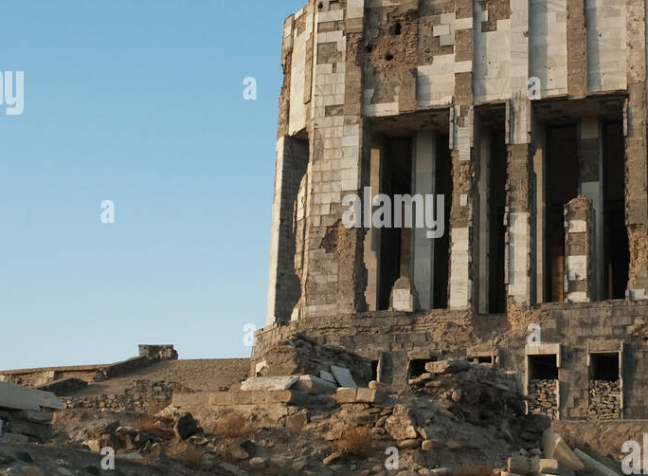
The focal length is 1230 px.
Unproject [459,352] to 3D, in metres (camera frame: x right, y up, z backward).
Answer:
(3.49, -2.93, -31.39)

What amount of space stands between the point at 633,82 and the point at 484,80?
13.6ft

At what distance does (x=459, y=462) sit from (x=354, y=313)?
16555 mm

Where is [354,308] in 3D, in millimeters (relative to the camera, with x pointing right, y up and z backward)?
(840, -1919, -33418)

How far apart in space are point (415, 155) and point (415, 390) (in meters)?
17.1

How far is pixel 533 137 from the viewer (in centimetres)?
3325

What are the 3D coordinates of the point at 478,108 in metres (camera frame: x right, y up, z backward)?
(4.30, 3.59, -34.00)

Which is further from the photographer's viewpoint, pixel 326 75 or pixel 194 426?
pixel 326 75

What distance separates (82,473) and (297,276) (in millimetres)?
22123

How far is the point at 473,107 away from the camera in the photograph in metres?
33.8

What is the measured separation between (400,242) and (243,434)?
62.7 ft

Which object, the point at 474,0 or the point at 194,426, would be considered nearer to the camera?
the point at 194,426

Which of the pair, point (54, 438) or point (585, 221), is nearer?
point (54, 438)

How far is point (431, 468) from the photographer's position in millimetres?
16228

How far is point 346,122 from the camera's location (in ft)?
115

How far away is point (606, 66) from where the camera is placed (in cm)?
3254

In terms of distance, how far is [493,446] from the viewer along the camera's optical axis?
58.1 ft

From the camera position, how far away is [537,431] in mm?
19264

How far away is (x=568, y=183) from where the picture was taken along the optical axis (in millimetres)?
37819

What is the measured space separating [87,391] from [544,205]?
13420 mm

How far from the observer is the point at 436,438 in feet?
56.2
